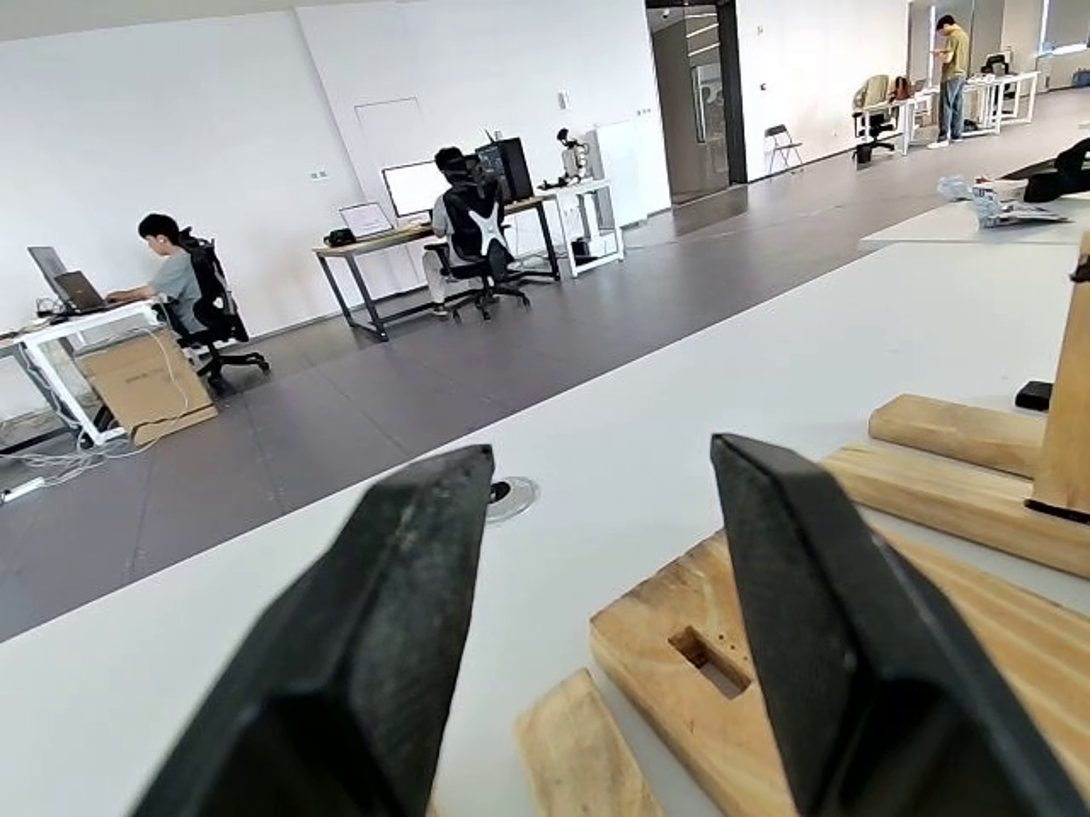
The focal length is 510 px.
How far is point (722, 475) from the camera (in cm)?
9.2
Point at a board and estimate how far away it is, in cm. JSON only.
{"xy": [581, 766], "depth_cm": 16.9}
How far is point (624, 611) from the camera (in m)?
0.22
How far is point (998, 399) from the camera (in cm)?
35.2
